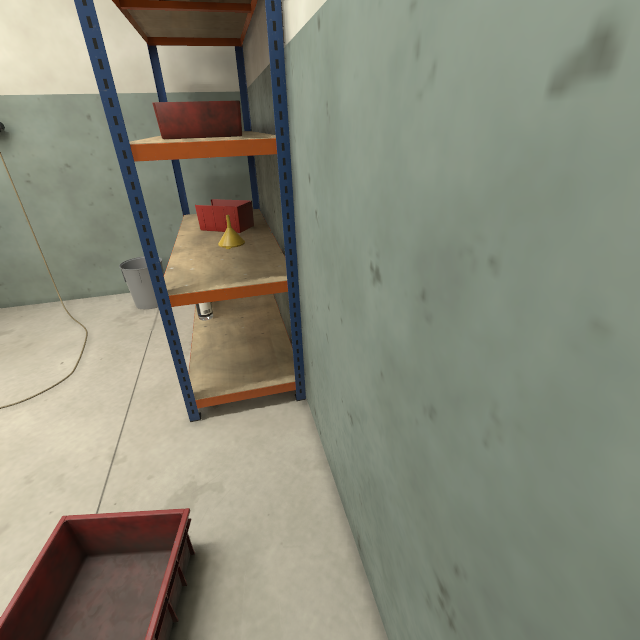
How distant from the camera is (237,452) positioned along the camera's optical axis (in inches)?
48.56

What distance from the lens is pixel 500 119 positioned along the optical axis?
0.857 ft

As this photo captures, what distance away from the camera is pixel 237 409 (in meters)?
1.42

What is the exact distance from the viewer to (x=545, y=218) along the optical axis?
237mm

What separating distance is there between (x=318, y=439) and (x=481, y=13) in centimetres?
120.5

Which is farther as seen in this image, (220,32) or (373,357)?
(220,32)

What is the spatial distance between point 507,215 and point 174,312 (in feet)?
7.10

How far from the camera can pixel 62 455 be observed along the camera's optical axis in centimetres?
124.5

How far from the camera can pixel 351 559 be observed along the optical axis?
3.024 ft

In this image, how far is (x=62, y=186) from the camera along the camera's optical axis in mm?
2085

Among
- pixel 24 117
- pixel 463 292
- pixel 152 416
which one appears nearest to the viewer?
pixel 463 292

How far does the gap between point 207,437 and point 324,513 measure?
51.1cm

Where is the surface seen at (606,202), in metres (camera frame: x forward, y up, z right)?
(0.197, 0.064, 0.157)

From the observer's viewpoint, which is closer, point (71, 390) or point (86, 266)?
point (71, 390)

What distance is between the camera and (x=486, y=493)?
346mm

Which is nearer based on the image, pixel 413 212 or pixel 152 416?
pixel 413 212

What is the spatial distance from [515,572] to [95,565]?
104.3 cm

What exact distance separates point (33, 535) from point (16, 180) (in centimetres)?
193.7

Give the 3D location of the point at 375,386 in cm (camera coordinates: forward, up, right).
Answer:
(61.5, -11.3, 9.5)

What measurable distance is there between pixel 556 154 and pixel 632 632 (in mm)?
296

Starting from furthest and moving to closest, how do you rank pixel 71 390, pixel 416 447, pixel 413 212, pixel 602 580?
pixel 71 390 → pixel 416 447 → pixel 413 212 → pixel 602 580

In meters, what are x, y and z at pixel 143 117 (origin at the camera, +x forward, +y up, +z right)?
(2.031, 1.141, -0.994)

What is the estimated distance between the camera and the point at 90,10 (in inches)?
30.98
